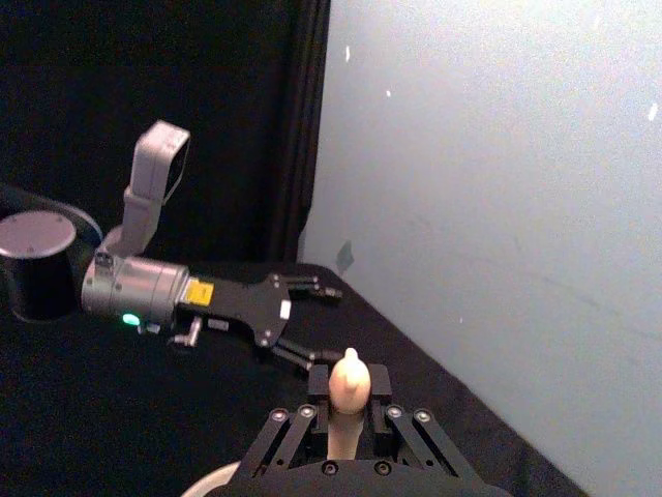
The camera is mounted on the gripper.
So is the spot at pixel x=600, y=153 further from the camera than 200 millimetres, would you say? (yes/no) yes
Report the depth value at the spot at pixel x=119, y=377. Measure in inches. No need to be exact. about 17 inches
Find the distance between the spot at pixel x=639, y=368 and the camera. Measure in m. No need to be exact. about 0.36 metres
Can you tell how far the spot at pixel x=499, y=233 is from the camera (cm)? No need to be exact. about 50 centimetres
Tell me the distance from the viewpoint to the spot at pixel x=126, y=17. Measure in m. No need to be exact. about 0.80 metres
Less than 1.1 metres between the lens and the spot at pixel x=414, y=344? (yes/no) yes
